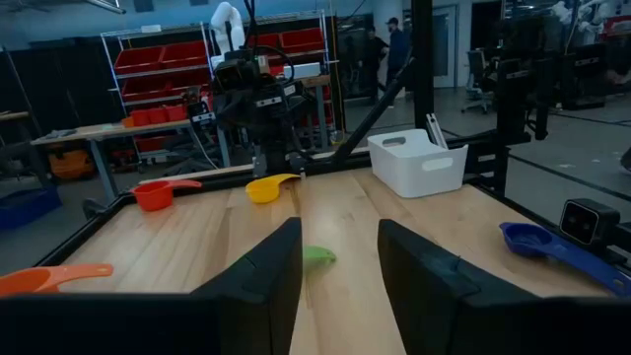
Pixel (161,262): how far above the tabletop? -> It's 0.0 cm up.
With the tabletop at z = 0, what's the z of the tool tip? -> The tips are 19.6 cm up.
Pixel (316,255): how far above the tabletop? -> Its height is 1.6 cm.
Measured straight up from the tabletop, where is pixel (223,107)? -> It's 19.7 cm up.
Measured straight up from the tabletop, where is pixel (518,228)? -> Its height is 2.2 cm.
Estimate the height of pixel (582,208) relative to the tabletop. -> Its height is 5.4 cm.
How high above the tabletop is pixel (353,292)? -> Its height is 0.0 cm.
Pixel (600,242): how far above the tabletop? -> Its height is 2.2 cm.
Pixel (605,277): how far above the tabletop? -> It's 1.5 cm up.
